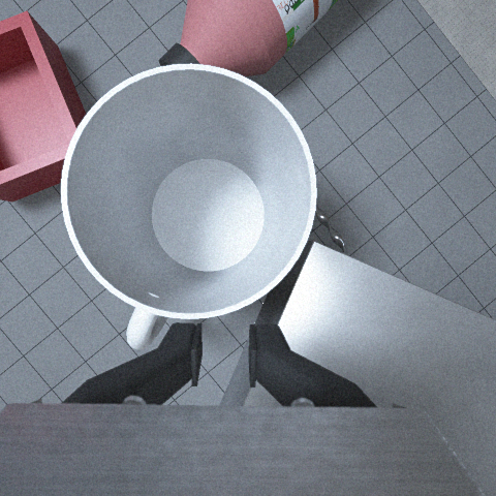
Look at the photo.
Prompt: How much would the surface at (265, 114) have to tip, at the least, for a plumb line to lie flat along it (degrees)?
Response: 1 degree.

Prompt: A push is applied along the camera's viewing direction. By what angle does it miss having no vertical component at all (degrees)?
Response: 87 degrees.

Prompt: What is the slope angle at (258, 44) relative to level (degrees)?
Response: 60 degrees.

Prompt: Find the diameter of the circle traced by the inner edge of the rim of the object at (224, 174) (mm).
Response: 88mm.

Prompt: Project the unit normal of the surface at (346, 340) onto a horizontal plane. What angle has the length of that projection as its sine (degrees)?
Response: 0 degrees.

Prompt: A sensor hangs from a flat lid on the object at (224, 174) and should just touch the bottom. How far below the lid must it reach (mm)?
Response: 115mm.

